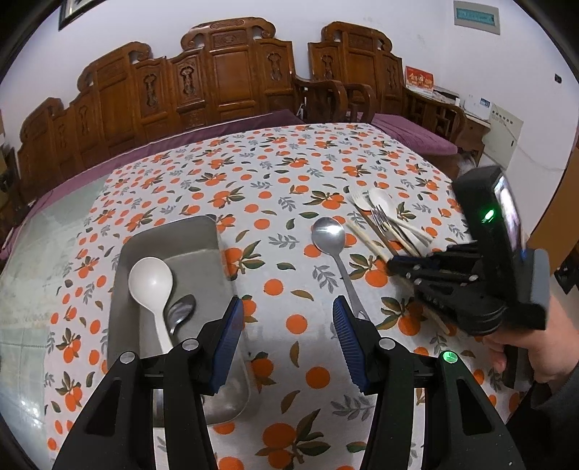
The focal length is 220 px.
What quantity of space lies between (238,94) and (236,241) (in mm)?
1084

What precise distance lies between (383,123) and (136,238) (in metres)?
1.169

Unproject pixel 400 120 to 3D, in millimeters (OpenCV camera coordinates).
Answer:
(674, -764, 1074)

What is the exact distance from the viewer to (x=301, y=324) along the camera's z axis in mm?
205

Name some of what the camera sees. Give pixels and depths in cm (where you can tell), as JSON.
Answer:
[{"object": "orange-print cloth", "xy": [275, 174], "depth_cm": 39.3}, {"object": "large metal spoon", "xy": [328, 233], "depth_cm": 26.0}, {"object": "white ladle spoon", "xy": [151, 282], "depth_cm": 21.2}, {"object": "grey tray", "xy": [203, 231], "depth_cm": 24.6}, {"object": "glass-topped bare strip", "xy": [43, 253]}, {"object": "small metal spoon", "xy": [181, 310], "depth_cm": 20.9}]

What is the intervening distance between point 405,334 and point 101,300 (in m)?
0.371

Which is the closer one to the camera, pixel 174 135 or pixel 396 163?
pixel 396 163

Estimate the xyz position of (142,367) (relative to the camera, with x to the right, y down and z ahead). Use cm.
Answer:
(-5.7, 4.7, 6.3)

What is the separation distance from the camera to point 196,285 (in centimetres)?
23.3

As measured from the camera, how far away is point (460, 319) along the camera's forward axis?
0.114m

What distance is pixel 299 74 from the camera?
1030 millimetres

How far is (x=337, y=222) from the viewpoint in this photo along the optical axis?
0.885 ft

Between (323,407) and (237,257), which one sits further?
(237,257)

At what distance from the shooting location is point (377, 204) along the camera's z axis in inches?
12.40

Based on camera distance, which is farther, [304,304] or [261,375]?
[304,304]

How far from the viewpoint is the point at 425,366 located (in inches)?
2.56

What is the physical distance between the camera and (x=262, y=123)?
3.129 ft

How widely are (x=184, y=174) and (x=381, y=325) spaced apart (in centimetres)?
44.0
